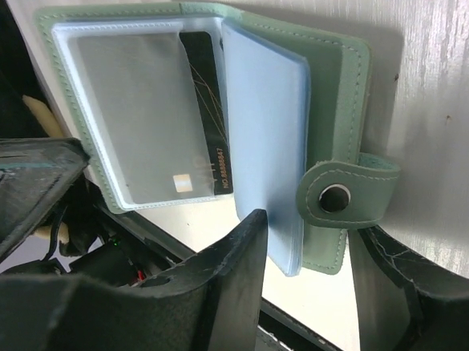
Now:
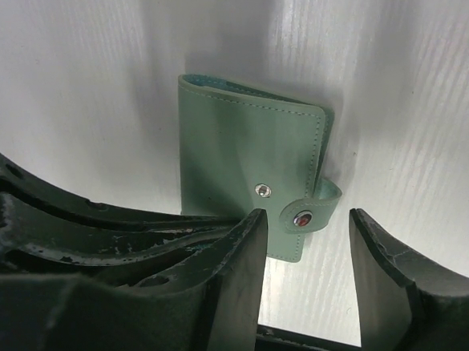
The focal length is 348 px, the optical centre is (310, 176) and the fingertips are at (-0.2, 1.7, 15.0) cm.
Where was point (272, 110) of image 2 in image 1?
[297, 37]
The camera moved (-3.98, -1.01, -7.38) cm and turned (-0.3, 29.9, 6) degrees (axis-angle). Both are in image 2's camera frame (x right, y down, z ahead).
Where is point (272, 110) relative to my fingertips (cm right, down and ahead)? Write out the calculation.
In image 1: (297, 37)
Lens distortion: small
Corrected for the turn = (297, 37) rotated by (0.3, -29.9, -6) degrees = (73, 21)
Disparity in x = 73 - 272 = -199 px
Pixels from centre = 73 - 310 = -237 px
Depth = (focal length * move right - pixels from centre * move ahead) / disparity = (348 * (-3.98) - (-237) * (-7.38)) / (-199) = (-1385.04 - 1749.06) / (-199) = -3134.1 / (-199) = 15.7 cm
Right of the camera = (x - centre x) * depth / focal length = (272 - 310) * 15.7 / 348 = -1.7 cm
Down from the camera = (y - centre y) * depth / focal length = (110 - 176) * 15.7 / 348 = -3.0 cm
From the fingertips = (right, down, depth) - fingertips = (-1.7, -3.0, 15.7) - (-0.2, 1.7, 15.0) = (-1.5, -4.7, 0.7) cm
Is that point where the fingertips would close? no
